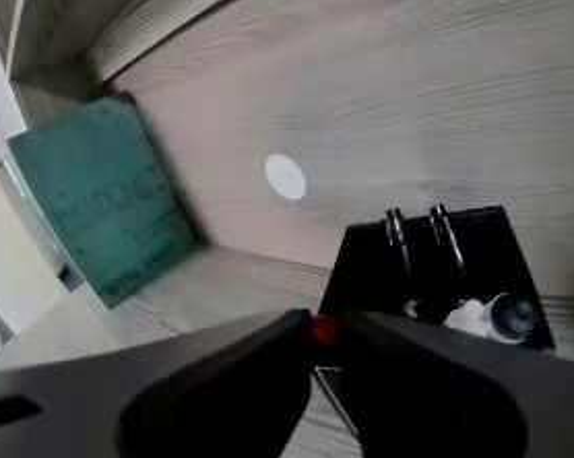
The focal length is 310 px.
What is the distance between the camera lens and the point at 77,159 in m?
0.359

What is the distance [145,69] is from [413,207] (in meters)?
0.337

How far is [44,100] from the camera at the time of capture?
1.185 ft

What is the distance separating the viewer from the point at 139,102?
0.382m

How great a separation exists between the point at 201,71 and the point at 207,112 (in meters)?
0.045

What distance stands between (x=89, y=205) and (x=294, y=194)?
0.911ft

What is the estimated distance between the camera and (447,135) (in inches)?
6.91

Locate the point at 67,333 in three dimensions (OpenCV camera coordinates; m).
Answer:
(-0.311, 0.158, 0.408)

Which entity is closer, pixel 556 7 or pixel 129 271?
pixel 556 7

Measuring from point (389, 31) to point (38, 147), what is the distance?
40.1cm

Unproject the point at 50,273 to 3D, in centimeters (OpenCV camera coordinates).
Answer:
(-100.3, 22.5, 121.2)

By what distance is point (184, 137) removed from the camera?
14.18 inches

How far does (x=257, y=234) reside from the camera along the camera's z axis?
0.387m

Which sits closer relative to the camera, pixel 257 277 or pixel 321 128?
pixel 321 128

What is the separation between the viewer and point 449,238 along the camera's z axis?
13.9 cm

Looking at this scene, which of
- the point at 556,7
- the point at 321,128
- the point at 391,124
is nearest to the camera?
the point at 556,7

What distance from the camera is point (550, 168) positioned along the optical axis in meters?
0.147
